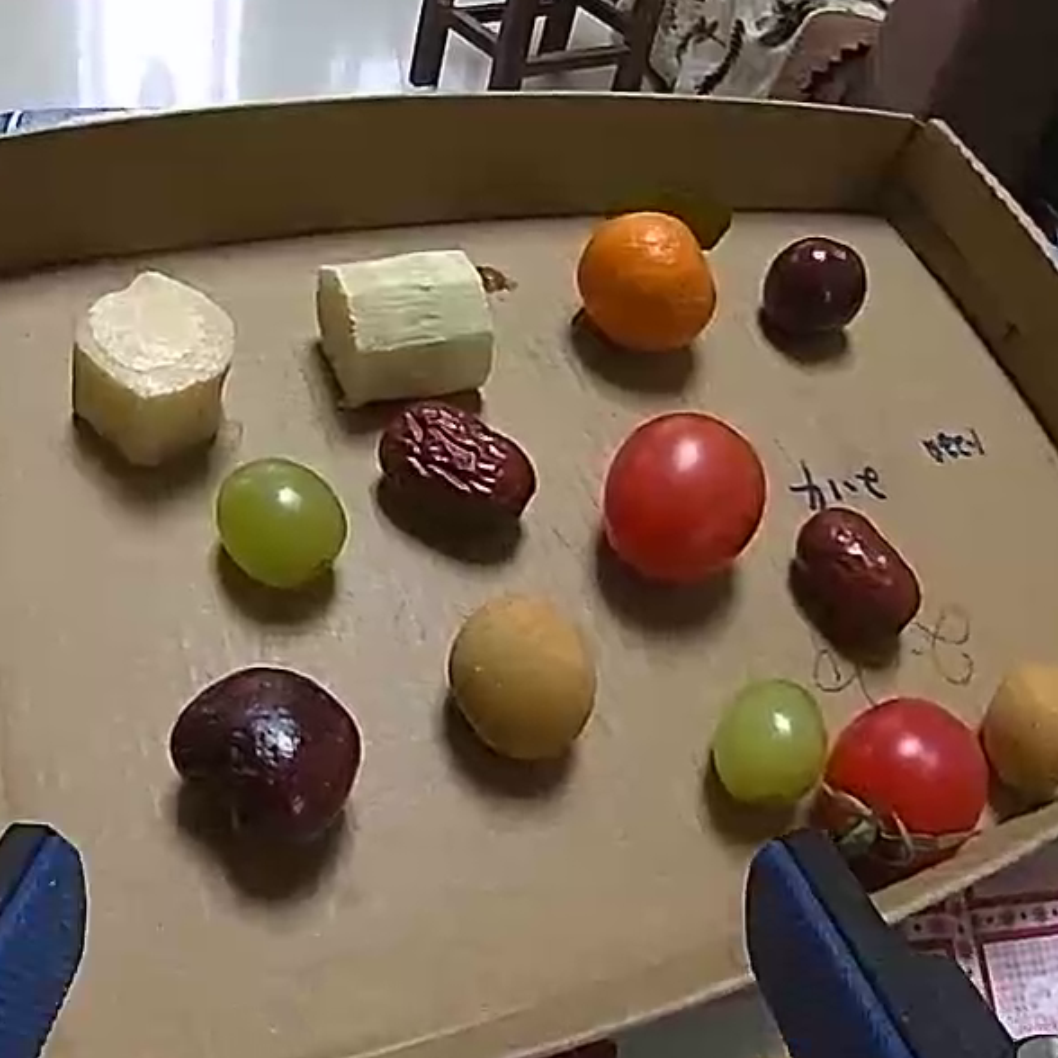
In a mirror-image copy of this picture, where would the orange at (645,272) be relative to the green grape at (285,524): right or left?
left
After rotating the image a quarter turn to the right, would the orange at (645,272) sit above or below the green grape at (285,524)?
below
